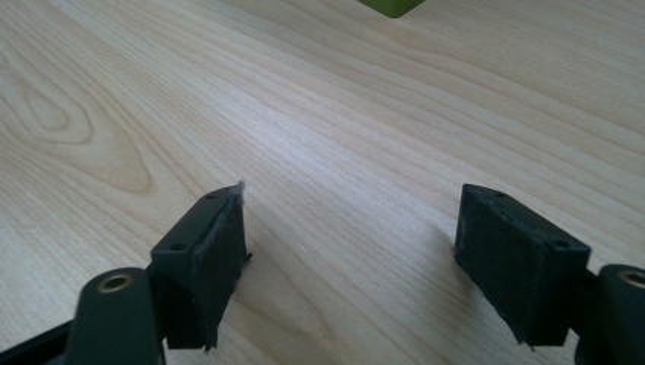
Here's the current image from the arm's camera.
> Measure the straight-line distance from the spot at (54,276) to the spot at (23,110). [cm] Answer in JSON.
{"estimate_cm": 8.1}
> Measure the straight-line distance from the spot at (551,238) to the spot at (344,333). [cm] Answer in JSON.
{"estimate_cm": 6.0}
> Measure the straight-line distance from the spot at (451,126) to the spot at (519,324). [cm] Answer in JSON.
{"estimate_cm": 8.6}
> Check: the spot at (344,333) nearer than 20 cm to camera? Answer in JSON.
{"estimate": true}
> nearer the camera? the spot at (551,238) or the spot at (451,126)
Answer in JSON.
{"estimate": "spot at (551,238)"}
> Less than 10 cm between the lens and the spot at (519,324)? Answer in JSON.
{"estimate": true}
